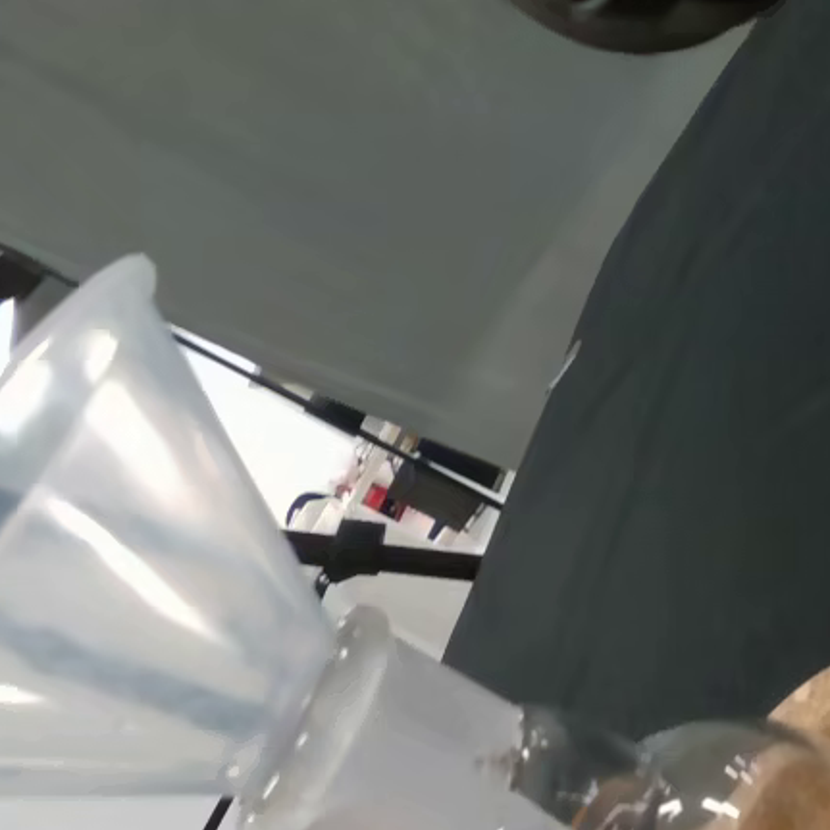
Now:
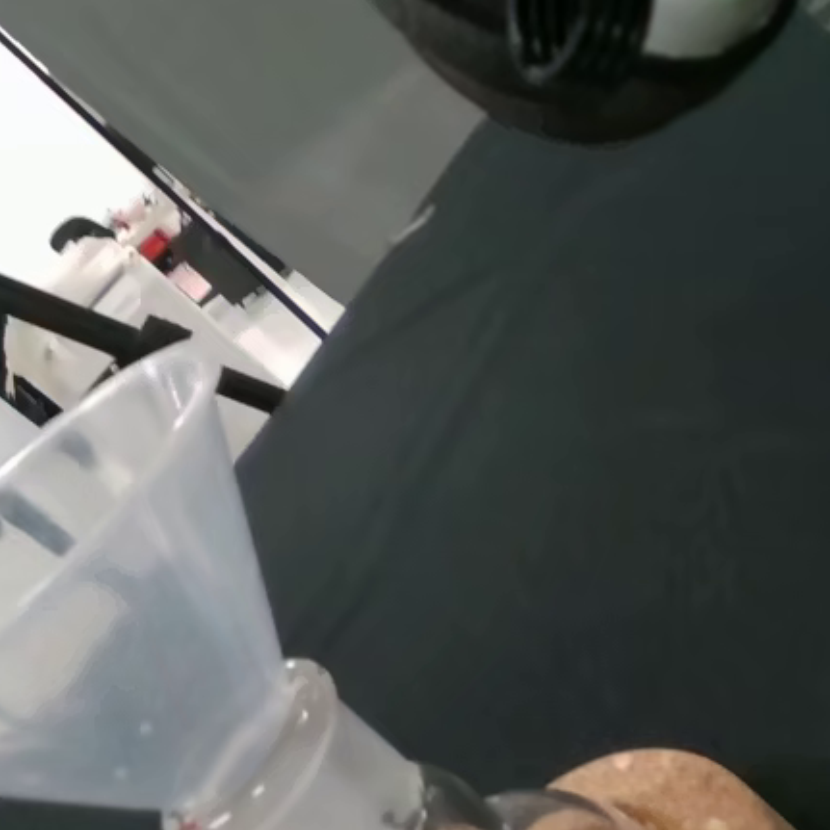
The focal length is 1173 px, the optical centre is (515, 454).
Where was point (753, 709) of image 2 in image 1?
out of view
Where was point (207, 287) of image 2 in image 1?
[432, 523]
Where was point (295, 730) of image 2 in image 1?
[335, 669]
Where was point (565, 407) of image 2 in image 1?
[720, 438]
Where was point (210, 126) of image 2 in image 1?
[380, 358]
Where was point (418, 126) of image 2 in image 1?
[564, 294]
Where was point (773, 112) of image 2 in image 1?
out of view
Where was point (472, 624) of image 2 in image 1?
[674, 674]
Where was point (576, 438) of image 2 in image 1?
[736, 458]
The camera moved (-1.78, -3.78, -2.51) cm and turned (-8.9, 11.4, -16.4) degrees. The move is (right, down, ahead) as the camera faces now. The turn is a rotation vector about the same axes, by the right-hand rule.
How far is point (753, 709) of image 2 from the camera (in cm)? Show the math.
Same point in image 1: out of view, so can't triangulate
Depth ≈ 22.4 cm
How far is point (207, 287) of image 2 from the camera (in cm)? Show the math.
Same point in image 1: (432, 523)
Lens distortion: small
Without the rotation = (432, 523) rotated by (8.9, -11.4, 16.4) degrees = (202, 280)
Parallax in y = 280 - 287 = -7 px, too small to triangulate
Depth ≈ 538.9 cm
